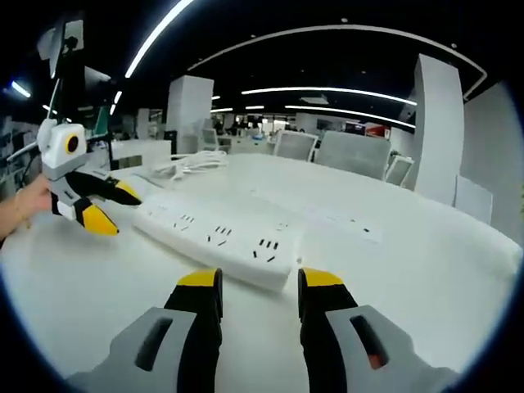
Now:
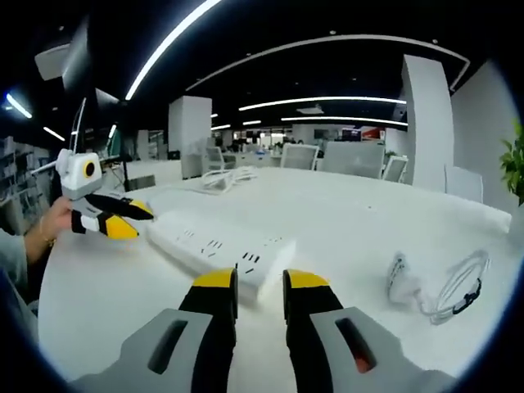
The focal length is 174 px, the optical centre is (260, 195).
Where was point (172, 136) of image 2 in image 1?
[170, 116]
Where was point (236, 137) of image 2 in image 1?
[238, 121]
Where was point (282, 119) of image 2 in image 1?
[285, 106]
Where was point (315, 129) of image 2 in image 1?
[318, 120]
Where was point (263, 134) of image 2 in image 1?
[265, 120]
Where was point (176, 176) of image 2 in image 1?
[165, 156]
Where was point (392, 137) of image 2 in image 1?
[397, 137]
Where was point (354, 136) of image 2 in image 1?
[357, 130]
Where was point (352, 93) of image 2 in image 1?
[360, 87]
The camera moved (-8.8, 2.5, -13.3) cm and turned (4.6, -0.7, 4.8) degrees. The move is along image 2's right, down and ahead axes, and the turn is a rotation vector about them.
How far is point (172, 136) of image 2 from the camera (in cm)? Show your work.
In image 1: (170, 116)
Lens distortion: too large to triangulate
Estimated depth ≈ 429.9 cm
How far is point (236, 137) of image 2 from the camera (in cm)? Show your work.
In image 1: (238, 121)
Lens distortion: too large to triangulate
Estimated depth ≈ 505.3 cm
